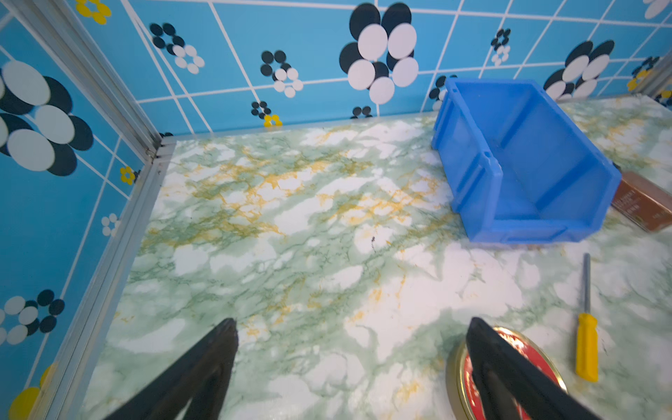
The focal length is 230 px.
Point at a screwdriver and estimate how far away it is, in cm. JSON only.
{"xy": [586, 336], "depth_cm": 26.6}
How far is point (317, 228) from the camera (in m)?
0.35
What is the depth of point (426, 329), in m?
0.28
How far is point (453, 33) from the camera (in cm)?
44.9
